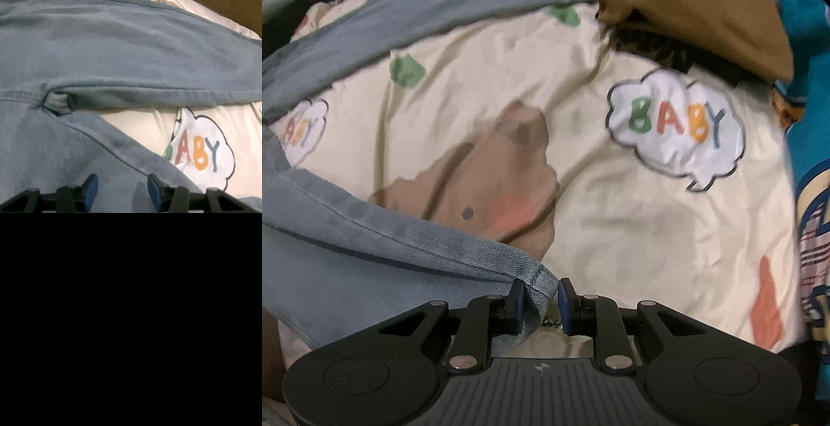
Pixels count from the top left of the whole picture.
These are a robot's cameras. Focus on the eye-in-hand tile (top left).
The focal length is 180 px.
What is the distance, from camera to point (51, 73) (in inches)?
7.20

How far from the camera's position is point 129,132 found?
0.211 m

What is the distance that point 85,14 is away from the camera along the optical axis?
0.252 metres

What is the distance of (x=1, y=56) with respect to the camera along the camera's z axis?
0.582 feet

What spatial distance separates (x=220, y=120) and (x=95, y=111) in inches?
8.03

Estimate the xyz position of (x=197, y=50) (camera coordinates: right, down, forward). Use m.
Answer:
(0.127, -0.111, 0.316)

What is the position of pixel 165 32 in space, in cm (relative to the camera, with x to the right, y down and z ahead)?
(6.3, -13.6, 30.4)

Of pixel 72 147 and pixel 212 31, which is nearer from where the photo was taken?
pixel 72 147

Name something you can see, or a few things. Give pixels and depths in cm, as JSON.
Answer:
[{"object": "wrinkled cream bedsheet", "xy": [244, 120], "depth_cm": 29.9}]

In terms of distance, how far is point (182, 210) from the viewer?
67mm

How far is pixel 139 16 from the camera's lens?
29.8 cm

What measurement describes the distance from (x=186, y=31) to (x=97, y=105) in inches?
9.93

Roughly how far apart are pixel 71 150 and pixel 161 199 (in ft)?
0.342

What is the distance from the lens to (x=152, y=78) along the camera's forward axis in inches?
8.97

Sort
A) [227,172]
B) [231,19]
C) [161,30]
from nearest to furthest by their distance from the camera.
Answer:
1. [227,172]
2. [161,30]
3. [231,19]

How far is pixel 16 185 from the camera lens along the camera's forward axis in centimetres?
12.9

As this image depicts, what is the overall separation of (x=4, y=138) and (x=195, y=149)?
0.782 feet

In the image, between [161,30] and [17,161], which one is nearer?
[17,161]
